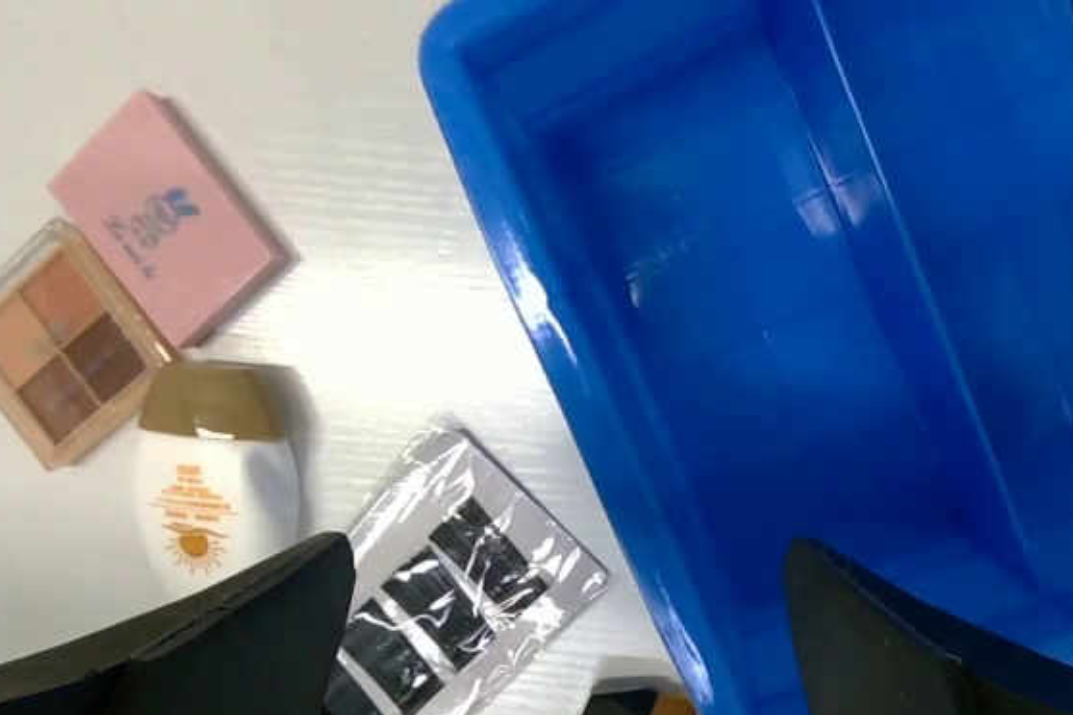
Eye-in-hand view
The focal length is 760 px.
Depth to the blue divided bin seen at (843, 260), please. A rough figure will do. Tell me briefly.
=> About 10 inches.
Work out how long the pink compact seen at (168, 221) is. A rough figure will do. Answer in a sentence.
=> I'd put the pink compact seen at (168, 221) at 3 inches.
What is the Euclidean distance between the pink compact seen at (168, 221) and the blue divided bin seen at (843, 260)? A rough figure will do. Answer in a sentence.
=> I get 9 inches.
